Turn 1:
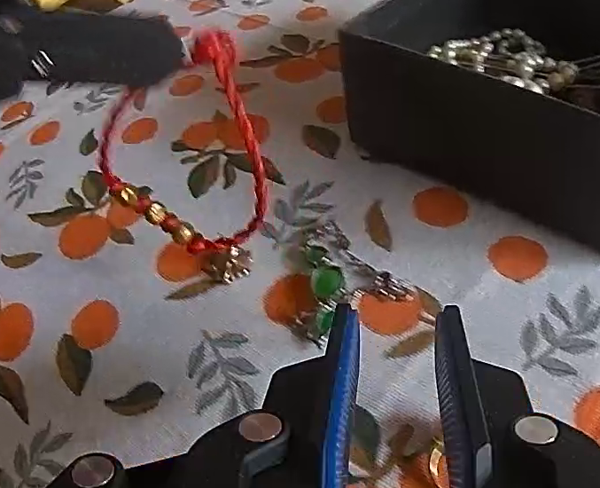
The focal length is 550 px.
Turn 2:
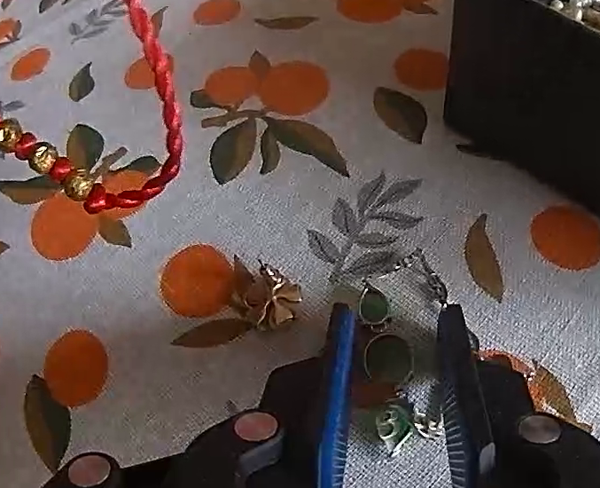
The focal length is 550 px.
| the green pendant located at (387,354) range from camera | 5.1in |
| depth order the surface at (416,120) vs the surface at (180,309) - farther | the surface at (416,120) |
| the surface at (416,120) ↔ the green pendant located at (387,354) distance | 3.1in |
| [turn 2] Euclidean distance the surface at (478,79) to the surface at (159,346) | 4.3in |
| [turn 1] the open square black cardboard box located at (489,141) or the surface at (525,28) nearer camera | the open square black cardboard box located at (489,141) |
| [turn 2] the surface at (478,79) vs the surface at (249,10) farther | the surface at (249,10) |
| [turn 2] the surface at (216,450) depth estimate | 3.0in |
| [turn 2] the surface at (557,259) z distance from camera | 5.3in |
